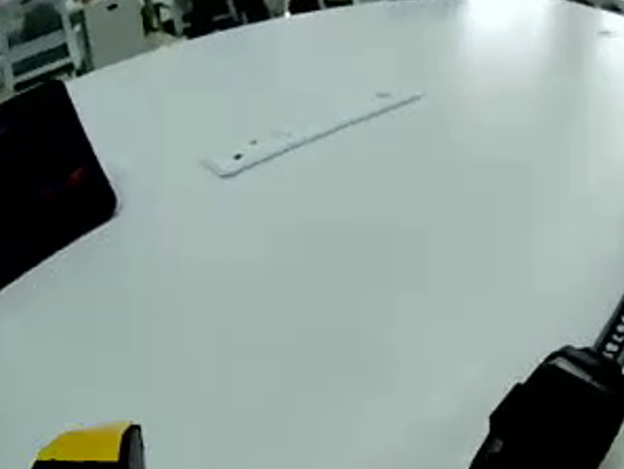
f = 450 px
The point at 530,141 and the point at 206,310 differ in depth, and the closer of them is the point at 206,310.
The point at 104,419 and the point at 452,461 differ in depth, and the closer of them is the point at 452,461.
The point at 173,362 and the point at 284,280 differ in depth, and the closer of them is the point at 173,362.
